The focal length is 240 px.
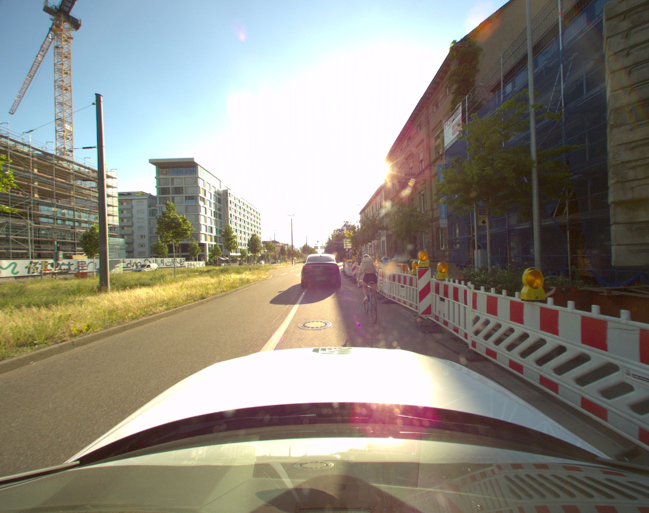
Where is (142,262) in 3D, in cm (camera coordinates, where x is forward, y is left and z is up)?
(4864, 3741, -144)

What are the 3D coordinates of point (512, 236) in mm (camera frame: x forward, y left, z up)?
(10315, -7795, 790)

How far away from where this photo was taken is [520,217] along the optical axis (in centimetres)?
774

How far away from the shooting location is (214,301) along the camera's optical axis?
8683 millimetres

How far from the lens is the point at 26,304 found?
757 cm

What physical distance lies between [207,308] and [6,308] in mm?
5316

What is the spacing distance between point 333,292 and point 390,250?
2612 cm

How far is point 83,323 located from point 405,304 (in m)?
7.69

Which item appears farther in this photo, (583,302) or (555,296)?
(555,296)

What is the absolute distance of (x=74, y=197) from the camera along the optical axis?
44.1 metres

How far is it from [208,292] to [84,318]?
4.15m

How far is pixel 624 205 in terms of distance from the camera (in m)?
3.72

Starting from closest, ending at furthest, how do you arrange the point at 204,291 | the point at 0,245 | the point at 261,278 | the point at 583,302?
1. the point at 583,302
2. the point at 204,291
3. the point at 261,278
4. the point at 0,245

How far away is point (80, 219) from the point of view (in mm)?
44173

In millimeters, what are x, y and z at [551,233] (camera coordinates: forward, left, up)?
(9630, -8839, 854)

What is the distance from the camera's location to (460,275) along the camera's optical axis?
843cm

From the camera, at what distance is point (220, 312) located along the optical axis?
6930 mm

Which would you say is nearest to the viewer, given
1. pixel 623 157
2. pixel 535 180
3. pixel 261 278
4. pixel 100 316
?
pixel 623 157

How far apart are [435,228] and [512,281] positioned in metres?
14.3

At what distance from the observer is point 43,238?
38.2 m

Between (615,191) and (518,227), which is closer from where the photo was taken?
(615,191)

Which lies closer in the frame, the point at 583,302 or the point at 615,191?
the point at 583,302

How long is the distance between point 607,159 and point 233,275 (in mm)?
17421
